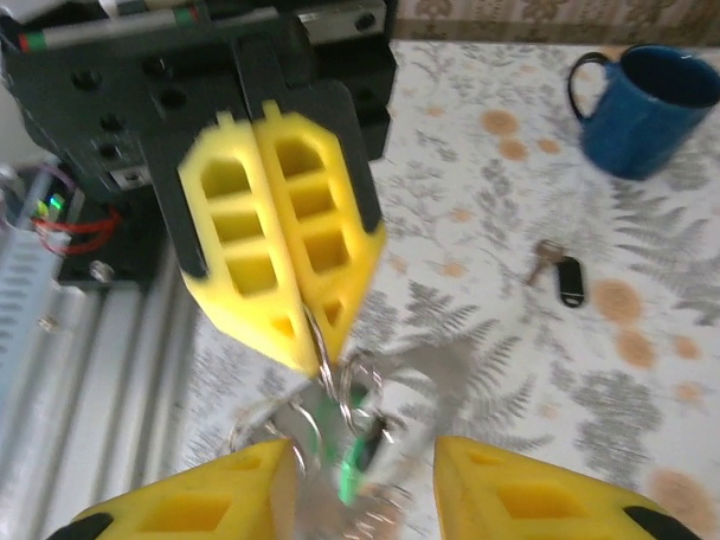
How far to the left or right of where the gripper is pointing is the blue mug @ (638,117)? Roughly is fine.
0.23 m right.
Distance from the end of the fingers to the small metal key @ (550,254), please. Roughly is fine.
Roughly 0.33 m.
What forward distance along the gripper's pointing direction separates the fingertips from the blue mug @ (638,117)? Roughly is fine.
Roughly 0.33 m.
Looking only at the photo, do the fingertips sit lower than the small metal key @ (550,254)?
Yes.
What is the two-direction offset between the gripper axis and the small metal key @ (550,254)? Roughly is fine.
0.16 m right, then 0.07 m down.
